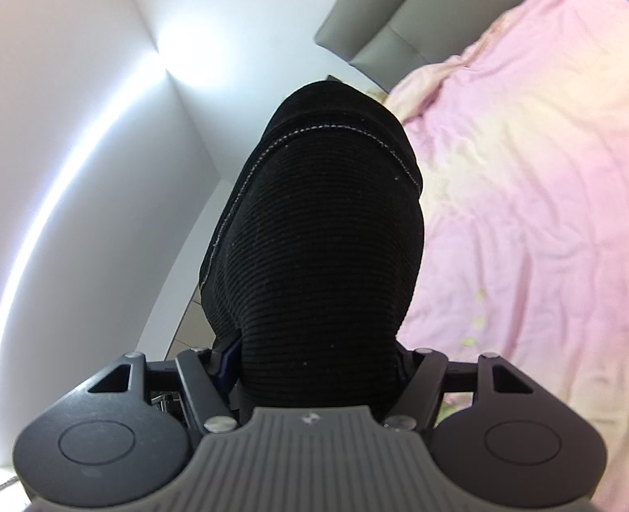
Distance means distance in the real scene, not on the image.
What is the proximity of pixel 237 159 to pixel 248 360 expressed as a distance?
2.719 metres

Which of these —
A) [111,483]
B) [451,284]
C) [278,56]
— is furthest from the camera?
[278,56]

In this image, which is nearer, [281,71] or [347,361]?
[347,361]

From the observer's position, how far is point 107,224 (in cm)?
196.8

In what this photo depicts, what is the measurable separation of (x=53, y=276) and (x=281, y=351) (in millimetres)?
2420

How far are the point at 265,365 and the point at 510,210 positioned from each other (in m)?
0.416

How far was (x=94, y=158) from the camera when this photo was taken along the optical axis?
1.636 meters

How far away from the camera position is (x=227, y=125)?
86.70 inches

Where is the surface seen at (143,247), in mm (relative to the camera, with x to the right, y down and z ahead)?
(-1504, -87, 2409)

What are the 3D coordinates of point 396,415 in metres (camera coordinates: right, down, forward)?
(0.019, 0.037, 0.062)

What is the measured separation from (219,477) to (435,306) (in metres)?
0.461

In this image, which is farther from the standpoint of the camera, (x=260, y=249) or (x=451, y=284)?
(x=451, y=284)

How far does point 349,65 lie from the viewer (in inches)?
48.98

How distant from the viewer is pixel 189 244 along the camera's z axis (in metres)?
2.909

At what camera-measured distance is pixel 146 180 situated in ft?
7.111

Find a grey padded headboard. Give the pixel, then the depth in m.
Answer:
(372, 38), 1.029 m

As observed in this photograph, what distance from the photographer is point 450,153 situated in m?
0.594

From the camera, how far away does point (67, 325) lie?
71.82 inches
